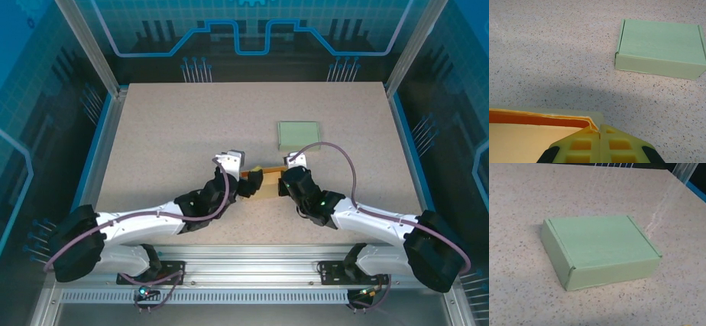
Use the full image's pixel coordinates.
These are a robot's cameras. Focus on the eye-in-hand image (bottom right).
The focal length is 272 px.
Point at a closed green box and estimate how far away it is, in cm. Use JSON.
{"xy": [599, 249], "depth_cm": 37.5}
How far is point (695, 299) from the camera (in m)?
0.412
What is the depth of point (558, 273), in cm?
37.1
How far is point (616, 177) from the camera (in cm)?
65.0
